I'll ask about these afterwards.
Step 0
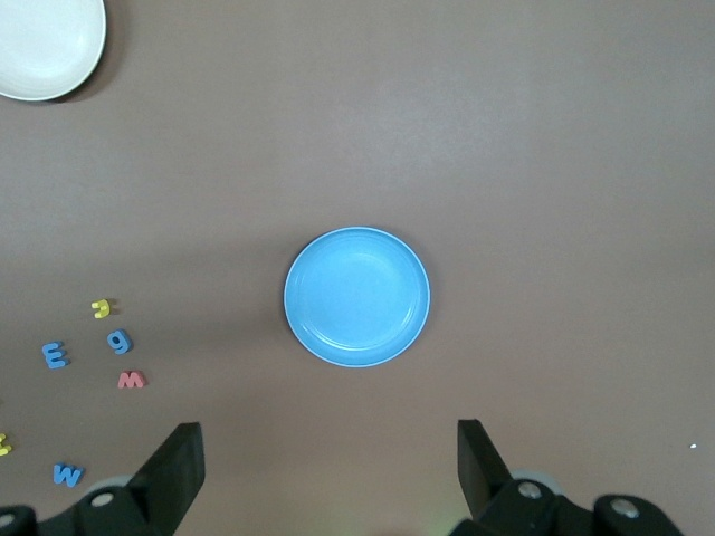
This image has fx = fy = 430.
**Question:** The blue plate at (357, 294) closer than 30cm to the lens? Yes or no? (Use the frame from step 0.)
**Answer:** no

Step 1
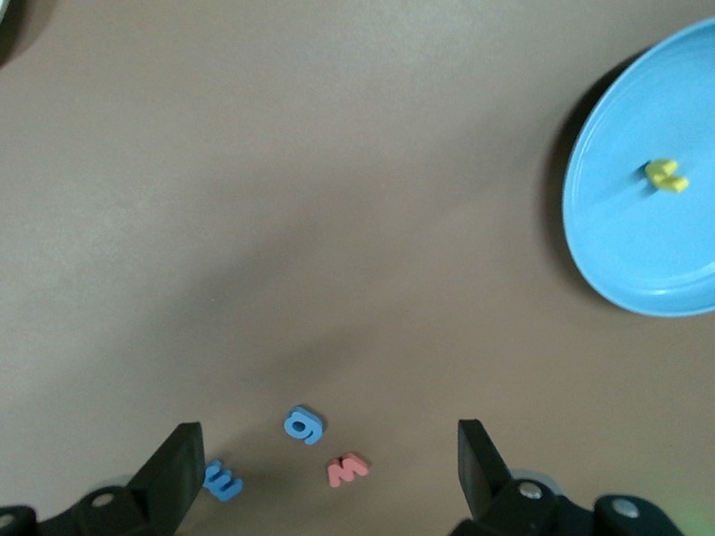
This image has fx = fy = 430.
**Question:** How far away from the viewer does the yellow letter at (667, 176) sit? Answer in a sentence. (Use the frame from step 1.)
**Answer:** The distance from the camera to the yellow letter at (667, 176) is 28.5cm.

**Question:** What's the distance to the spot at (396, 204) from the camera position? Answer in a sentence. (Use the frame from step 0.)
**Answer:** The spot at (396, 204) lies at roughly 58.6cm from the camera.

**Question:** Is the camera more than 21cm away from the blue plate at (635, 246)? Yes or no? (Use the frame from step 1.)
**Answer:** yes

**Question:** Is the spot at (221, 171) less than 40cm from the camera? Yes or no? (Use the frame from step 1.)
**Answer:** yes

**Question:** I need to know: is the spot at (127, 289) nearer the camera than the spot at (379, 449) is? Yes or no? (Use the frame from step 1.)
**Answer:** yes

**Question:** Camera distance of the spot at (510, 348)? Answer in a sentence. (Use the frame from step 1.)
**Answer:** The camera is separated from the spot at (510, 348) by 34.9cm.

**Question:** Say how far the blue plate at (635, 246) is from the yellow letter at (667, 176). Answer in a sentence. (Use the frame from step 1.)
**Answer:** The blue plate at (635, 246) and the yellow letter at (667, 176) sit about 5.7cm from each other.

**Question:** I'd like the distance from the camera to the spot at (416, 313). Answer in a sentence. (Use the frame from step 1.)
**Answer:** The spot at (416, 313) sits 33.4cm from the camera.

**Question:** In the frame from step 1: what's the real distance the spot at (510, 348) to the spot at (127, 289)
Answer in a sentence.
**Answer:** From the spot at (510, 348) to the spot at (127, 289) it is 29.9cm.

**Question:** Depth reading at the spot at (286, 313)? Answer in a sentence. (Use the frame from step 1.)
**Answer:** The z-distance from the camera to the spot at (286, 313) is 32.9cm.

